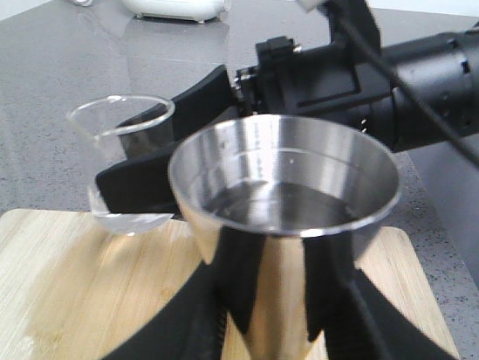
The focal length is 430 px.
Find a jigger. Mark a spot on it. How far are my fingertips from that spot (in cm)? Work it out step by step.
Where the fingertips would meet: at (278, 283), depth ≈ 11.6 cm
Jigger: at (283, 196), depth ≈ 11.4 cm
Forward = object depth − fingertip depth = 11.4 − 11.6 = -0.2 cm
Right of the fingertips ≈ 0.2 cm
Down from the fingertips ≈ -2.4 cm
Distance = √(forward² + right² + down²) = √((-0.2)² + 0.2² + (-2.4)²) = 2.4 cm
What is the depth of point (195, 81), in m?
0.588
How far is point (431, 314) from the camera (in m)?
0.247
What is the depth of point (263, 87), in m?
0.212
